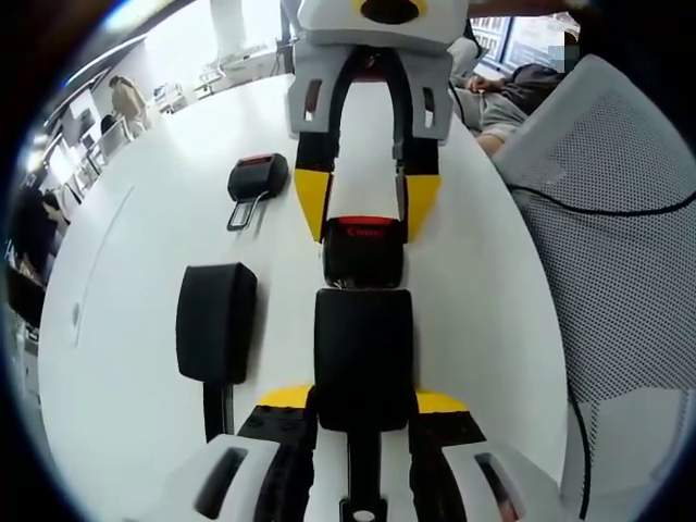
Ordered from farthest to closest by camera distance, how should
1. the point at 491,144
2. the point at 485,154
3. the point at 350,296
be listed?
the point at 491,144 → the point at 485,154 → the point at 350,296

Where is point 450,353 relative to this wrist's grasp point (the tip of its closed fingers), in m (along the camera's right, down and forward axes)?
(0.055, -0.011, 0.017)

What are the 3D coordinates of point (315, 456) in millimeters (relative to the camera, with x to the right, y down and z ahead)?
(-25, 104, 104)

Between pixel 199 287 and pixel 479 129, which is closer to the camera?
pixel 199 287

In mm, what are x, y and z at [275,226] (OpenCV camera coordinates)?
(-66, -41, 173)

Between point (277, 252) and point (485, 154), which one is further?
point (485, 154)

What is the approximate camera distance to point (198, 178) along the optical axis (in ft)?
0.688

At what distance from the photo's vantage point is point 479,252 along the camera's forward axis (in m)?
0.164

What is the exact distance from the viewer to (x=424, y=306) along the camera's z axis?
14.6 centimetres

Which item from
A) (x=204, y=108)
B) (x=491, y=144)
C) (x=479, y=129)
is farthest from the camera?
(x=479, y=129)

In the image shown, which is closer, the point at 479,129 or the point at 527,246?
the point at 527,246

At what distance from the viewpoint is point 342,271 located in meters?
0.139

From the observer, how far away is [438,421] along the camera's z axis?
70 millimetres

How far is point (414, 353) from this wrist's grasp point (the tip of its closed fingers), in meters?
0.038

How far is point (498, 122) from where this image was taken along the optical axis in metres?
0.513

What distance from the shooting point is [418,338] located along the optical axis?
13.7 cm

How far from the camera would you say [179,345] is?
0.350 feet

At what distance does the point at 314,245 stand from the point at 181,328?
11.0cm

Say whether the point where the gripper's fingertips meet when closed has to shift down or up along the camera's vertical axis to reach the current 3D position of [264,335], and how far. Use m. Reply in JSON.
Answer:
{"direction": "up", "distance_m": 0.022}

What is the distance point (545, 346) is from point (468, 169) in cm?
19.1

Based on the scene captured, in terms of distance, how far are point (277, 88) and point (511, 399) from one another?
1.955 feet

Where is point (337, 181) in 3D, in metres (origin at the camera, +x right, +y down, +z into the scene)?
(-0.019, -0.088, 0.195)

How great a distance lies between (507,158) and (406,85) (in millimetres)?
180

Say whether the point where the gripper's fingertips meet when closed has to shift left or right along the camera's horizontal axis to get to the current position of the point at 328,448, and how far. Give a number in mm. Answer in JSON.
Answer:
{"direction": "left", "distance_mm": 20}

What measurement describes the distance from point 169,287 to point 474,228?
0.268m

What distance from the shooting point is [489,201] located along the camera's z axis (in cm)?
18.9

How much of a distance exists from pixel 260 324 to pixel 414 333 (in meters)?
0.100
